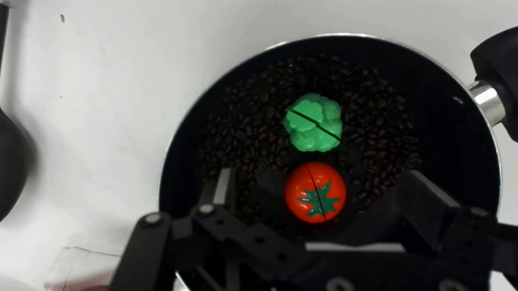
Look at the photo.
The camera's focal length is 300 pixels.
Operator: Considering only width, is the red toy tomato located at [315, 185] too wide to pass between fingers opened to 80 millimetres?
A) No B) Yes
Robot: A) No
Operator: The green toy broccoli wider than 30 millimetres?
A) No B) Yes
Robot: B) Yes
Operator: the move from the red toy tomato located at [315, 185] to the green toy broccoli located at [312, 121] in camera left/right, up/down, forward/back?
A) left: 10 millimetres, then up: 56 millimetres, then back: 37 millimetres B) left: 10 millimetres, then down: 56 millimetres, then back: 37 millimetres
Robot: A) left: 10 millimetres, then up: 56 millimetres, then back: 37 millimetres
